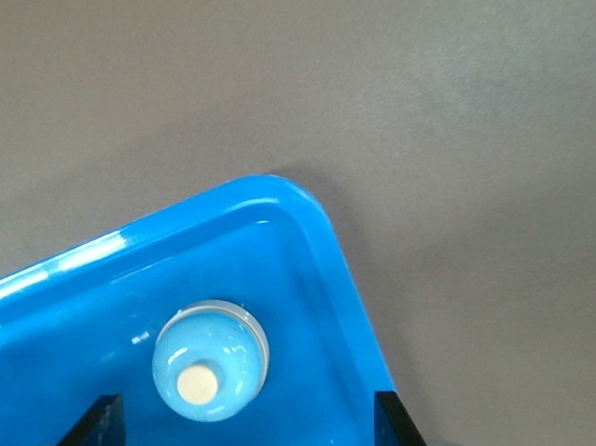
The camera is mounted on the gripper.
Input: How far ahead of your fingertips is the blue bell, counting only the way the gripper faces?
Output: 4.7 centimetres.
Input: Which way should the end effector shift to line up with the blue bell, left or right?
Output: Left.
